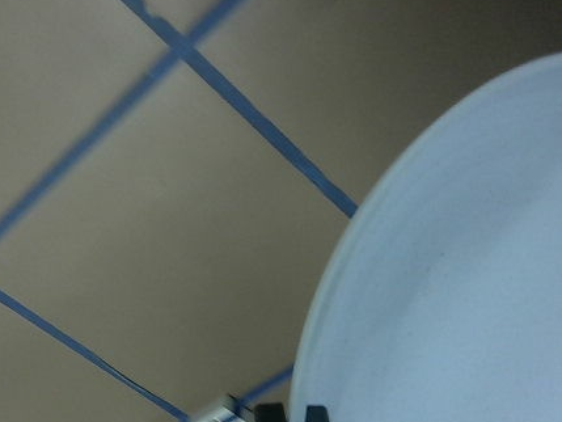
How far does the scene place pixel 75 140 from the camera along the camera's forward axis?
1.189ft

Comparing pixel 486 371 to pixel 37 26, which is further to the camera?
pixel 37 26

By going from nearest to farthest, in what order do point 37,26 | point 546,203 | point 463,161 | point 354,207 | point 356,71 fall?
point 463,161
point 546,203
point 37,26
point 356,71
point 354,207

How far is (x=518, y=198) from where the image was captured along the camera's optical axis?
0.18m

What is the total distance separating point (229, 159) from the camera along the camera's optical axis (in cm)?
38.1

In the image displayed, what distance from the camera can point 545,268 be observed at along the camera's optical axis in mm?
199

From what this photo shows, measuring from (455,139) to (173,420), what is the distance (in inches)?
16.75

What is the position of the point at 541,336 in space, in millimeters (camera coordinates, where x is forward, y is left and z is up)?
(208, -87, -42)

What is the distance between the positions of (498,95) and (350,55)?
195 millimetres

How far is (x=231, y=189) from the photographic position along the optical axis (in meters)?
0.40

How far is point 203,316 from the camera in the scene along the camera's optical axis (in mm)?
462

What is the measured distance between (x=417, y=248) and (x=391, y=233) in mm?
13

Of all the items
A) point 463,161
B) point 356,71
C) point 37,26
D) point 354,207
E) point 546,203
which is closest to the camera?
point 463,161

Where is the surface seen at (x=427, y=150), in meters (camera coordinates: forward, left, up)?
(0.157, -0.037, 0.015)

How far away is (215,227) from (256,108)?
0.309 ft

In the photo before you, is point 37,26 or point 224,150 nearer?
point 37,26

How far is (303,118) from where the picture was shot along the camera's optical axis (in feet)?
1.21

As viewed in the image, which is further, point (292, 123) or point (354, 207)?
point (354, 207)

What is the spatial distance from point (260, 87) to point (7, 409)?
14.07 inches

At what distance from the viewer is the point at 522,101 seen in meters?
0.16

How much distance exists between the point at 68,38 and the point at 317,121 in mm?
150

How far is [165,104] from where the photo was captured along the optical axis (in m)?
0.35

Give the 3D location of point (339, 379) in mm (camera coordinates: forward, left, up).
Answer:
(178, -17, -49)
